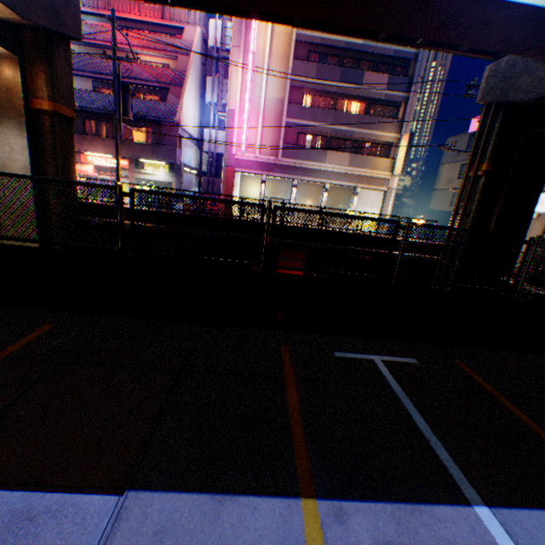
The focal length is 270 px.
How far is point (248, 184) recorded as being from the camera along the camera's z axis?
3166 cm

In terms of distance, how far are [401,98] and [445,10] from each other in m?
18.5

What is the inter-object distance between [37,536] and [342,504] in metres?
2.18

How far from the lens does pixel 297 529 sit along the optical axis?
6.63ft

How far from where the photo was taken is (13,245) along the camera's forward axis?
489 centimetres

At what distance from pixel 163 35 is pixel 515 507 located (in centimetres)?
3724

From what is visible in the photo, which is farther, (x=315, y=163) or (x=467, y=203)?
(x=315, y=163)

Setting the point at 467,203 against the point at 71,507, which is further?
the point at 467,203

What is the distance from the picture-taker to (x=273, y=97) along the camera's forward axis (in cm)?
2273

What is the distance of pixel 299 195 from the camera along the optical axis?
106 feet

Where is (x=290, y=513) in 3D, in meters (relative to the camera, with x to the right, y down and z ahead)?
(0.14, 1.87, 2.12)

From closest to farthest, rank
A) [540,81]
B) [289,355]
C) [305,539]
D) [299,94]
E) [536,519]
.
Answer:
[305,539] < [536,519] < [289,355] < [540,81] < [299,94]

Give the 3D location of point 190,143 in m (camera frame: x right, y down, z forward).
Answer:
(-7.91, -12.41, 26.22)

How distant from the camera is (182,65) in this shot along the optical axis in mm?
24156

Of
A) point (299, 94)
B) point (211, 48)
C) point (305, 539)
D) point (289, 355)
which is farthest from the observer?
point (211, 48)

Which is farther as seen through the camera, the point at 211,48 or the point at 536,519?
the point at 211,48

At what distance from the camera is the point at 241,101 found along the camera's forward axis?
74.6 ft

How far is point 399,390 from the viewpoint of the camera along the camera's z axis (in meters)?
3.74

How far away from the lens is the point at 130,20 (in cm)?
2525

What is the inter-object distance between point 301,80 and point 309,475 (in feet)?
87.3

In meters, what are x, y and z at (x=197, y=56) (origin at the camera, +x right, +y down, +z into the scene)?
(-7.04, -20.16, 25.45)

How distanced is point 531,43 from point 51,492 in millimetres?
14116

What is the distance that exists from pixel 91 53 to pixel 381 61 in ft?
85.7
